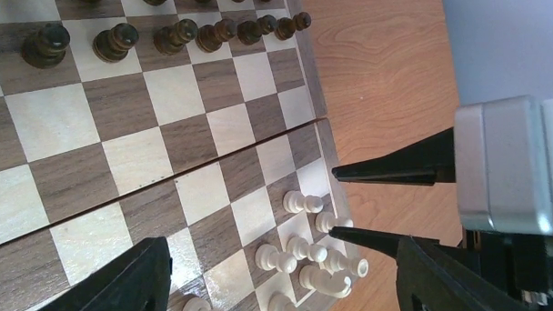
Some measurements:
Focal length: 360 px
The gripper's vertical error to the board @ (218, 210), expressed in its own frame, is 6.2 cm down.
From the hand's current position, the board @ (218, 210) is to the left.
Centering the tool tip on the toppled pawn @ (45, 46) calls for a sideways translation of 9.4 cm to the left.
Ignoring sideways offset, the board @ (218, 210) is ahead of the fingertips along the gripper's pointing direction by 10.2 cm.
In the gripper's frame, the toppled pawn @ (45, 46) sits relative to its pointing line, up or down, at 4.3 cm up.
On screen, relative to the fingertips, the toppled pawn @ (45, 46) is higher.
